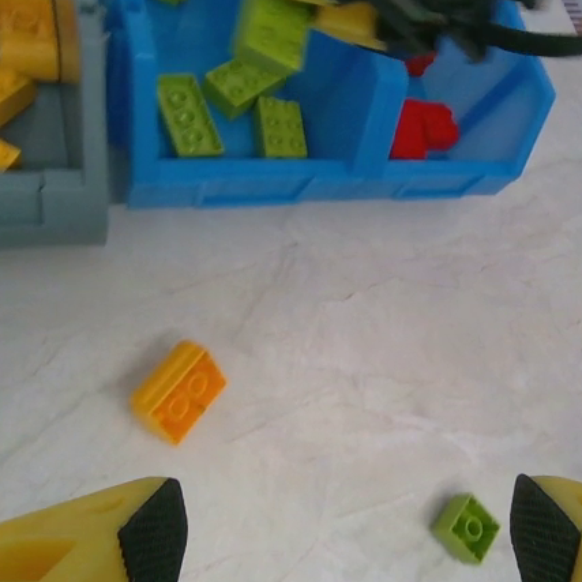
[INFO] the orange four-stud plastic brick - width: 1.9 inches
[INFO] lens-to-table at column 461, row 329 distance: 16.9 inches
[INFO] d(the table at column 461, row 329, the orange four-stud plastic brick at column 179, row 390): 9.1 inches
